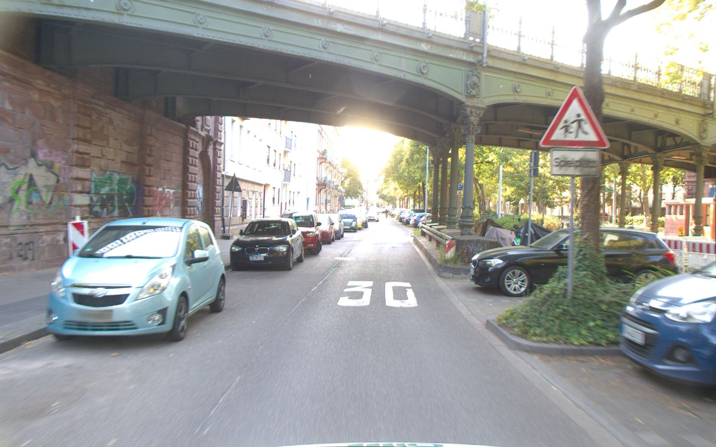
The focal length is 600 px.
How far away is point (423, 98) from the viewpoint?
841 inches

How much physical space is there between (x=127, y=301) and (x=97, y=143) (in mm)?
10590

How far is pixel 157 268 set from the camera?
7.54 meters

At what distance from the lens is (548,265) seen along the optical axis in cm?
1235

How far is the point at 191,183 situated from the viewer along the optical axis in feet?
77.5

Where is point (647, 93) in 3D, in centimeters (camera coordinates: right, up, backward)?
(1084, 462, -2301)

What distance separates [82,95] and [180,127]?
713cm

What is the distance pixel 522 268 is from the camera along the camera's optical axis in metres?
12.4

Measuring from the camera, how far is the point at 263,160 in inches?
1624

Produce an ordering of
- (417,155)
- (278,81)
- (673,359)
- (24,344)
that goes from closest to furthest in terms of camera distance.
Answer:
(673,359), (24,344), (278,81), (417,155)

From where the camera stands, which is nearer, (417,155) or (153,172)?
(153,172)

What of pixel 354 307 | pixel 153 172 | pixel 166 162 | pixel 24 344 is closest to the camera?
pixel 24 344

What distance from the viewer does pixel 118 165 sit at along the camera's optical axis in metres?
17.5

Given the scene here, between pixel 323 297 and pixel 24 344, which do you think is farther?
pixel 323 297

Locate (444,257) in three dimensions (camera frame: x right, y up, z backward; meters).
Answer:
(2.22, -1.00, -16.51)

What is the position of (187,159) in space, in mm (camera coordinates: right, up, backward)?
(-6779, 2200, -23159)

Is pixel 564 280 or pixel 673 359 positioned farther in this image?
pixel 564 280

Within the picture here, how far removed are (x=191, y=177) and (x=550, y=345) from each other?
750 inches

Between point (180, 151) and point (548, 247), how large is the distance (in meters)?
15.0

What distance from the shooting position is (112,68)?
51.4ft

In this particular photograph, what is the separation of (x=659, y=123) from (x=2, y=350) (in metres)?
23.7

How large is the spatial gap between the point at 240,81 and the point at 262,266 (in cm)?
523

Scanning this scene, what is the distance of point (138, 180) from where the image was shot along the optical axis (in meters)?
18.9
